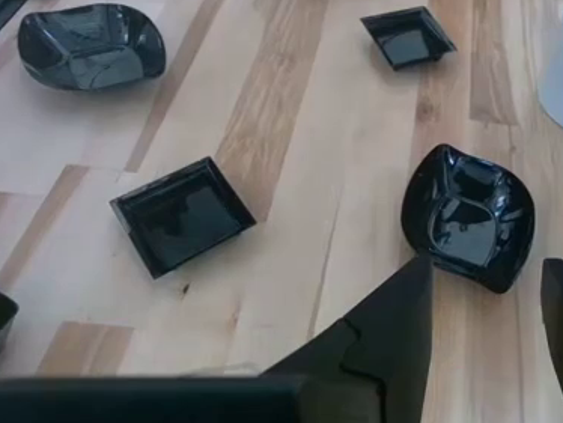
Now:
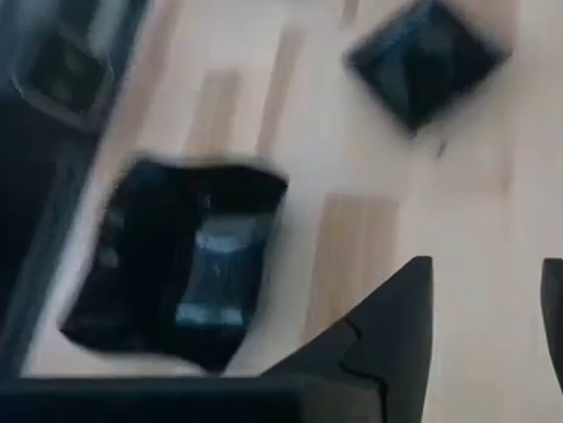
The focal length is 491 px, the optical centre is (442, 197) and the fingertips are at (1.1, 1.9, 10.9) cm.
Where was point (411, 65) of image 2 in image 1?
[175, 217]
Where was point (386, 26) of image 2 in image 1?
[161, 183]
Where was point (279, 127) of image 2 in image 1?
[31, 256]
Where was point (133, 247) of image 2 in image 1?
out of view
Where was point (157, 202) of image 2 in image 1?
out of view
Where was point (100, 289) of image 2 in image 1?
out of view
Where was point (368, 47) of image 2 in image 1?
[140, 195]
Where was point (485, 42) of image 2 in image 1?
[239, 211]
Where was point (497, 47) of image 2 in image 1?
[250, 215]
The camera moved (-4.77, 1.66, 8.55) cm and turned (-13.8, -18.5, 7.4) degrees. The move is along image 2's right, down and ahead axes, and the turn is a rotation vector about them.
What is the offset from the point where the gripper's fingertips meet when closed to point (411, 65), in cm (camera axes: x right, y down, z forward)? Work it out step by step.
In image 1: (175, 217)
Lens distortion: small
Without the rotation = (175, 217) rotated by (13.8, 18.5, -7.4) degrees = (350, 123)
Parallax in x = 350 - 411 = -61 px
Pixels from centre = 350 - 442 = -92 px
Depth = (focal length * move right - pixels from centre * move ahead) / parallax = (491 * (-4.77) - (-92) * 8.55) / (-61) = (-2342.07 - (-786.6)) / (-61) = -1555.47 / (-61) = 25.5 cm
Right of the camera = (x - centre x) * depth / focal length = (411 - 442) * 25.5 / 491 = -1.6 cm
Down from the camera = (y - centre y) * depth / focal length = (65 - 197) * 25.5 / 491 = -6.9 cm
Offset = (right, down, depth) - fingertips = (-1.6, -6.9, 25.5) - (1.1, 1.9, 10.9) = (-2.7, -8.8, 14.6) cm
Would the fingertips close on that exact spot? no
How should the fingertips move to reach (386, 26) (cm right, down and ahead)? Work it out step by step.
In image 1: (161, 183)
Lens distortion: small
Without the rotation = (161, 183) rotated by (13.8, 18.5, -7.4) degrees = (333, 94)
Parallax in y = 94 - 26 = 68 px
Pixels from centre = 94 - 197 = -103 px
Depth = (focal length * move down - pixels from centre * move ahead) / parallax = (491 * 1.66 - (-103) * 8.55) / 68 = (815.06 - (-880.65)) / 68 = 1695.71 / 68 = 24.9 cm
Right of the camera = (x - centre x) * depth / focal length = (386 - 442) * 24.9 / 491 = -2.8 cm
Down from the camera = (y - centre y) * depth / focal length = (26 - 197) * 24.9 / 491 = -8.7 cm
Offset = (right, down, depth) - fingertips = (-2.8, -8.7, 24.9) - (1.1, 1.9, 10.9) = (-3.9, -10.6, 14.0) cm
Would the fingertips close on that exact spot? no
